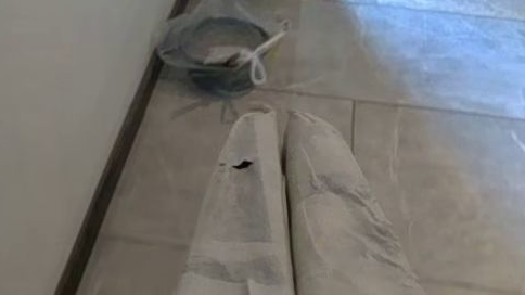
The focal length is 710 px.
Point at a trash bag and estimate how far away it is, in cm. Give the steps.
Position in the image: (218, 40)
Edges: (184, 14), (266, 79)
Apparent size = sqrt((266 - 184)^2 + (79 - 14)^2) = 105 px
Real size ≈ 19.3 cm
Depth = focal length * real size / apparent size = 710 * 19.3 / 105 = 130.5 cm
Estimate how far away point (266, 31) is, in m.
1.259
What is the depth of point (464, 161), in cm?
117.2
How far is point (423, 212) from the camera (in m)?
1.081
